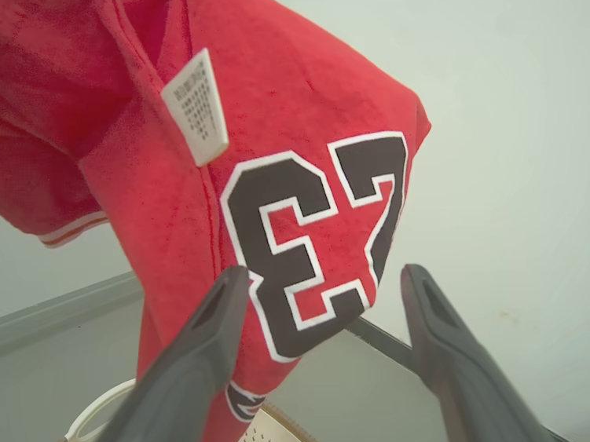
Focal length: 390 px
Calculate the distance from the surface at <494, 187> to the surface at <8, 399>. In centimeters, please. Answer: 76.7 cm
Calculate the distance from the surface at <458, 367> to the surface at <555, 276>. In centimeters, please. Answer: 53.2 cm
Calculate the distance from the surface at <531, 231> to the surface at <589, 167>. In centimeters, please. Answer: 10.7 cm
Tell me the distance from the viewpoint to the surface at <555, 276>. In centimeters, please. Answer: 47.9 cm
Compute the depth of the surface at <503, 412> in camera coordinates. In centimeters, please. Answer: 5.6 cm
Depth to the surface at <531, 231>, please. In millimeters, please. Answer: 494 mm
